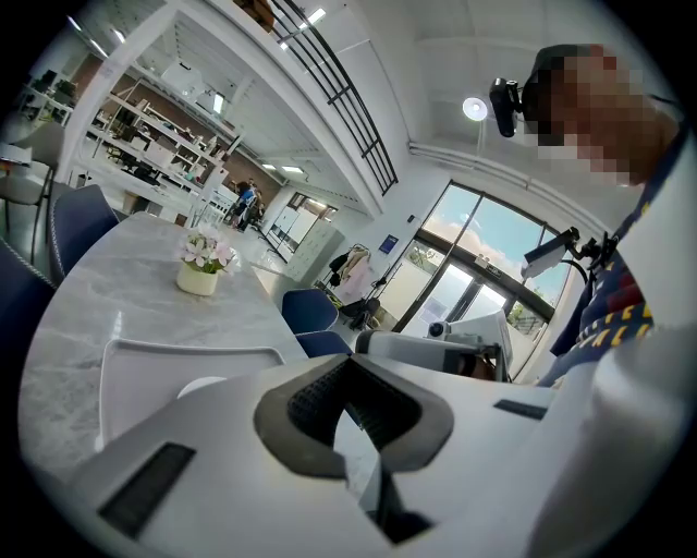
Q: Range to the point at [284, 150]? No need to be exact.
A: 3.81 m
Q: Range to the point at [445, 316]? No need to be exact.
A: 3.16 m
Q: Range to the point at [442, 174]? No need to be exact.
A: 3.71 m
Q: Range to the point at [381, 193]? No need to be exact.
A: 4.15 m
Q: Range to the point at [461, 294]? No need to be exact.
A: 3.12 m
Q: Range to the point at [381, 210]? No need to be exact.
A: 4.13 m
